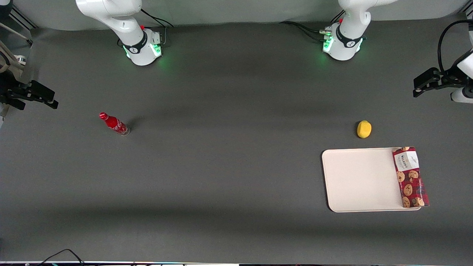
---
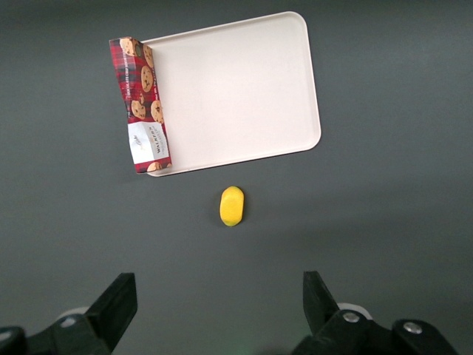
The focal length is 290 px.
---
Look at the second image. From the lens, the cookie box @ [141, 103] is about 21 inches away.
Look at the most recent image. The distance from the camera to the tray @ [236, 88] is 23 inches.
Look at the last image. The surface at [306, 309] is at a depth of 6 inches.
